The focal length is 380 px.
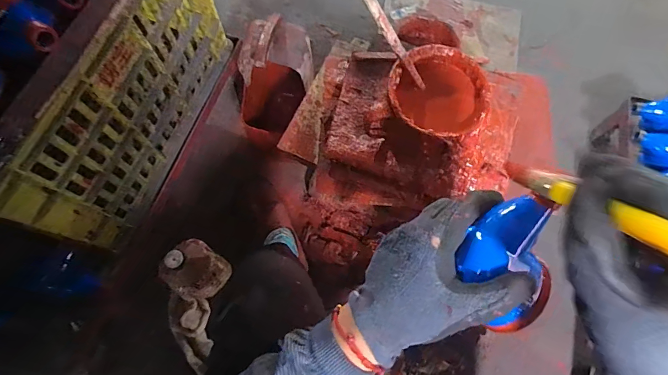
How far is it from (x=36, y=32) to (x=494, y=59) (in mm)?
1106

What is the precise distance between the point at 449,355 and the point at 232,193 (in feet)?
2.165

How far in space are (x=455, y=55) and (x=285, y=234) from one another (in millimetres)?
496

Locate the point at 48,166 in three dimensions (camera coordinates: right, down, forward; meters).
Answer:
(-0.402, -0.028, 0.574)

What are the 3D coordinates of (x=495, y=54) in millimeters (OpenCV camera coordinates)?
(498, -407, 1162)

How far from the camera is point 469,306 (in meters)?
0.258

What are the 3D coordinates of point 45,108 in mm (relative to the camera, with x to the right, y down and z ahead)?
(-384, -104, 547)

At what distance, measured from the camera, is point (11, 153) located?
503mm

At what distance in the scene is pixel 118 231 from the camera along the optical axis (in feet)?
2.557

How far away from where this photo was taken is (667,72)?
1115 millimetres

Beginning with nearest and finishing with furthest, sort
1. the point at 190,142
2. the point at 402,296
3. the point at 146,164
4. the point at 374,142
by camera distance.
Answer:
the point at 402,296 < the point at 374,142 < the point at 146,164 < the point at 190,142

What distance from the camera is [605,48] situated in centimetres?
121.4

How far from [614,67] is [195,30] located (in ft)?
4.049

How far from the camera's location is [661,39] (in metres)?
1.139

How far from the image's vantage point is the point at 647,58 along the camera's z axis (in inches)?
45.09

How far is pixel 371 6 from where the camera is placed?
0.501 meters

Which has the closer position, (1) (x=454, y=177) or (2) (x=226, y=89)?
(1) (x=454, y=177)

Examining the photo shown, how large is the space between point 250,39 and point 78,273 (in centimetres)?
55.4

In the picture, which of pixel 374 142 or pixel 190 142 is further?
pixel 190 142

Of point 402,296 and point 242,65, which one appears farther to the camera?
point 242,65

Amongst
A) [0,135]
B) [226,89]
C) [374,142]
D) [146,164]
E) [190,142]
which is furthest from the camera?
[226,89]

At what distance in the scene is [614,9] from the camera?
120.6 cm

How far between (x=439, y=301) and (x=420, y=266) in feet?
0.094
